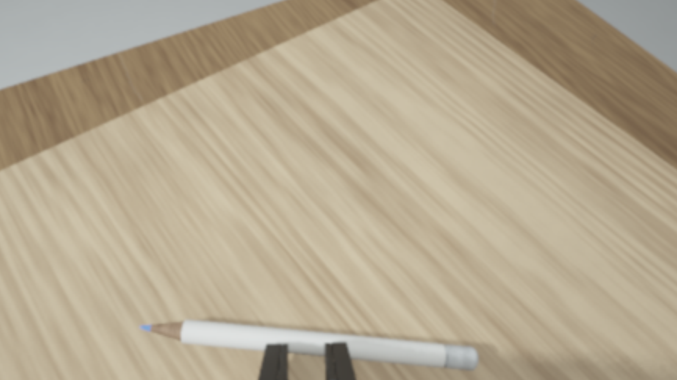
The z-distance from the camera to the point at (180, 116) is 7.9 inches.
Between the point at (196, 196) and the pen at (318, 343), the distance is 2.9 inches.
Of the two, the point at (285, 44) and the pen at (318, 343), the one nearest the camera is the pen at (318, 343).
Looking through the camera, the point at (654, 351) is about 6.5 inches away.
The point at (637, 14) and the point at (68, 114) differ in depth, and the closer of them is the point at (68, 114).
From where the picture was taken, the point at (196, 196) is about 7.0 inches away.
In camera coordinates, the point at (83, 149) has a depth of 7.3 inches.
